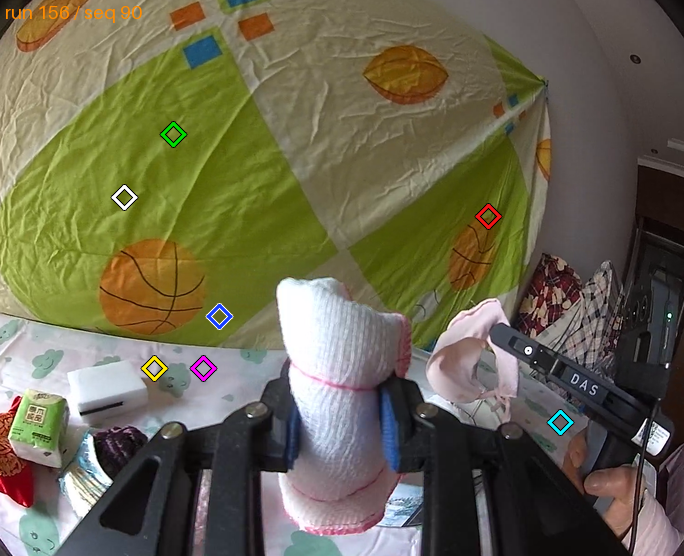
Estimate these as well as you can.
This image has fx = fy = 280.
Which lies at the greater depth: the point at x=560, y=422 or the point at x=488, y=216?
The point at x=488, y=216.
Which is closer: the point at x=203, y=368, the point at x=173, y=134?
The point at x=173, y=134.
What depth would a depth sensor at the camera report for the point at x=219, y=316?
36.3 centimetres.
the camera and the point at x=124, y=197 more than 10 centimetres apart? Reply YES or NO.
YES.
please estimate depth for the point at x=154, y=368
28.7 centimetres.
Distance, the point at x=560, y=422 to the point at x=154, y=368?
67.9 centimetres.
